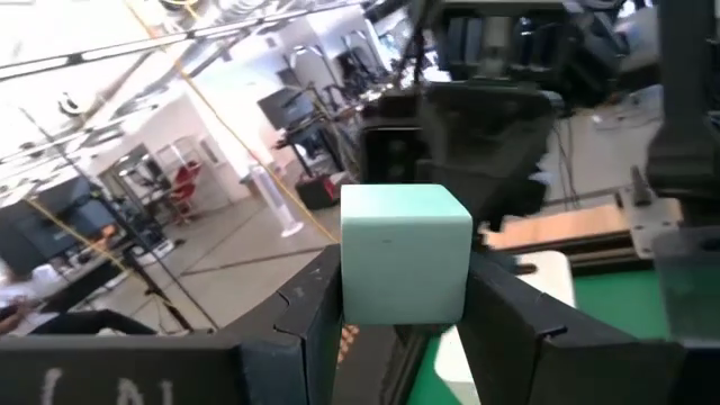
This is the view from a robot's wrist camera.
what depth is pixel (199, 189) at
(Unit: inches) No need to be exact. I'd say 185 in.
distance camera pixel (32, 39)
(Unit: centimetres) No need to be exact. 310 cm, roughly.
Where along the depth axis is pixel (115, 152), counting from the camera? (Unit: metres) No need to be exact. The camera is 4.28 m from pixel (115, 152).
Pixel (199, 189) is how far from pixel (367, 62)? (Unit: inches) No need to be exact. Close to 107 in.
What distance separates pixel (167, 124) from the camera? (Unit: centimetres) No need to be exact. Looks like 449 cm.
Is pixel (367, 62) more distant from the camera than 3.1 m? Yes
